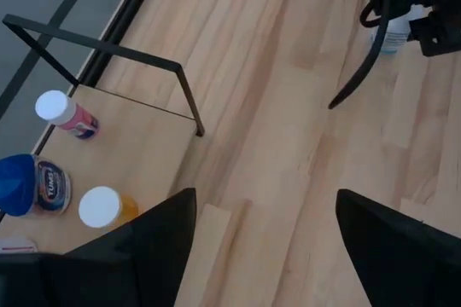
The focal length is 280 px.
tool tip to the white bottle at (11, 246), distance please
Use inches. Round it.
14
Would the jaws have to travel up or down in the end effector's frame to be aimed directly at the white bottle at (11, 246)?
down
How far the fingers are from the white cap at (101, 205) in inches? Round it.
10
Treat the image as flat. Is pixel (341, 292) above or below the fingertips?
below
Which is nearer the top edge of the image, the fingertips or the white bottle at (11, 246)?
the fingertips
